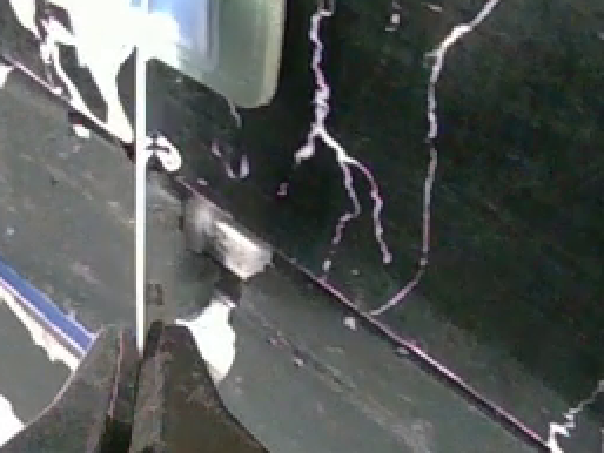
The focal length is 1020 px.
<question>Give the 3D distance separating the surface at x=179, y=156 and the surface at x=219, y=299. Reply in plain English.</question>
<answer>Straight-line distance, the surface at x=179, y=156 to the surface at x=219, y=299: 0.032 m.</answer>
<question>Let me know the depth of the surface at x=219, y=299. Answer in a sentence.</question>
<answer>Looking through the camera, the surface at x=219, y=299 is about 0.204 m away.</answer>
<question>Estimate depth: the surface at x=193, y=303. Answer in a sentence.</question>
<answer>From the lens, the surface at x=193, y=303 is about 0.209 m away.</answer>
